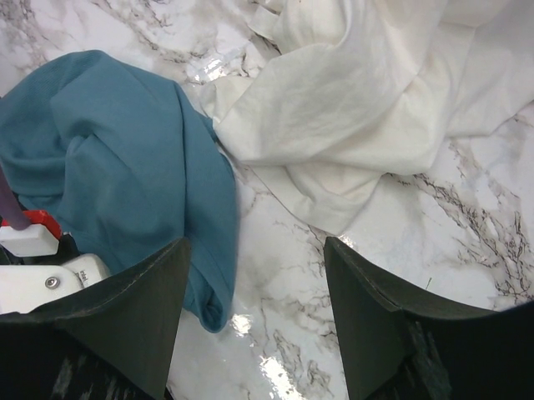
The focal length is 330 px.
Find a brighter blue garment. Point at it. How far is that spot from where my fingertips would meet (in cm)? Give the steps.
Where the fingertips would meet: at (255, 245), depth ≈ 14.9 cm
Brighter blue garment: at (108, 149), depth ≈ 27.0 cm
Forward = object depth - fingertip depth = 27.0 - 14.9 = 12.1 cm
Right of the fingertips ≈ -12.7 cm
Down from the fingertips ≈ -6.3 cm
Distance = √(forward² + right² + down²) = √(12.1² + (-12.7)² + (-6.3)²) = 18.6 cm
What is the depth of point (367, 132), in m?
0.282
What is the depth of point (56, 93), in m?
0.312
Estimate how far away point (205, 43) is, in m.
0.344
